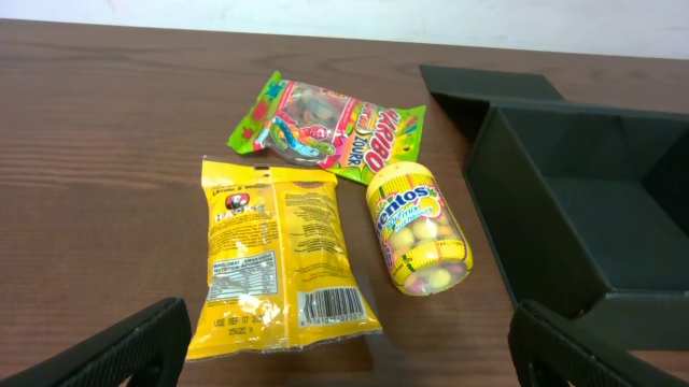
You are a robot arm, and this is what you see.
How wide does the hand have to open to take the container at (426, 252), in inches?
Best guess: 2.1 in.

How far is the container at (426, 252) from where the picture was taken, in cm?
21.8 cm.

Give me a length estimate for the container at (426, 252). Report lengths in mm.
About 98 mm, I think.

